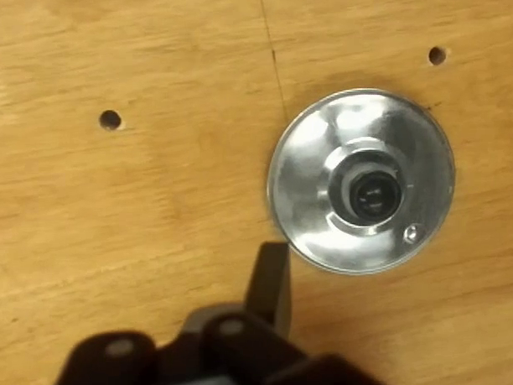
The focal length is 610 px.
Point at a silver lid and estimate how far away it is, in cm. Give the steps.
Position in the image: (364, 164)
Edges: (319, 265), (402, 98)
Span in pixels = sqrt((402 - 319)^2 + (265 - 98)^2) = 186 px
Actual span: about 9.5 cm
Distance from the camera = focal length * actual span / span in pixels = 610 * 9.5 / 186 = 31.2 cm
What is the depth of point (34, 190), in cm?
28.8
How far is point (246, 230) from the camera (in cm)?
31.2
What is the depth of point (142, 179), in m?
0.30
